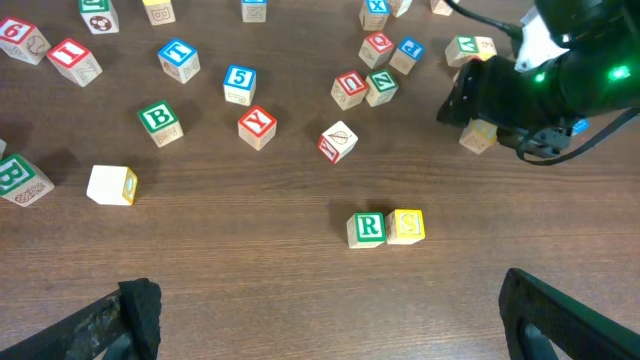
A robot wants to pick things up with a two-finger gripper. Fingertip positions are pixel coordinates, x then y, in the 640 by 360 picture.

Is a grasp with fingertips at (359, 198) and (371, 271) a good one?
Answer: Yes

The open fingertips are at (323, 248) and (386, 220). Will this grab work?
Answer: No

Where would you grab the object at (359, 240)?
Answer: [[358, 261], [363, 206]]

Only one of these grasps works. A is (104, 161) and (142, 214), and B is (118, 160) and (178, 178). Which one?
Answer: A

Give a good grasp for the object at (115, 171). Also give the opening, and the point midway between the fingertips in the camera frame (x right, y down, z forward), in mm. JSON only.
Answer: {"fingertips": [[85, 181], [148, 201]], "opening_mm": 63, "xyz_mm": [-198, 11, 315]}

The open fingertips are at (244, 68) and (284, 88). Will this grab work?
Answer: No

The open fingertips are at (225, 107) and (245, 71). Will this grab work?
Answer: Yes

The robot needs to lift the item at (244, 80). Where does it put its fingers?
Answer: [[218, 85], [263, 96]]

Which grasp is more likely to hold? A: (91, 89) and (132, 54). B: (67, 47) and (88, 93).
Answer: B

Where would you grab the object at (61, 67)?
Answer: [[52, 79], [106, 59]]

